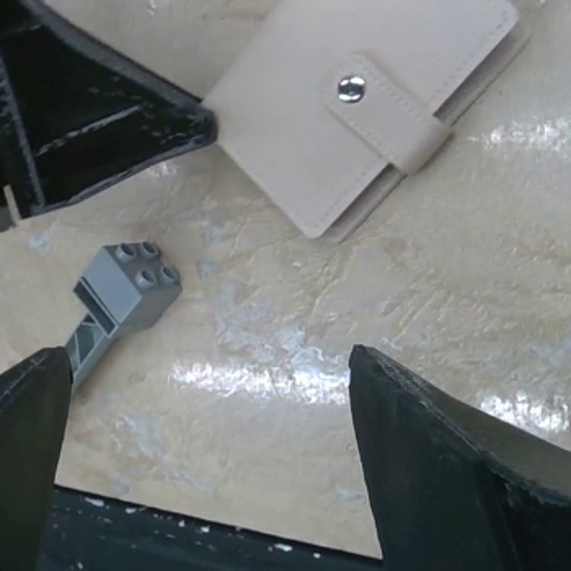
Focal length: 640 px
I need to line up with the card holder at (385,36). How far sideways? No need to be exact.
61 millimeters right to line up with the card holder.
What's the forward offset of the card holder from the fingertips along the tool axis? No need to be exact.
That'd be 124 millimeters.
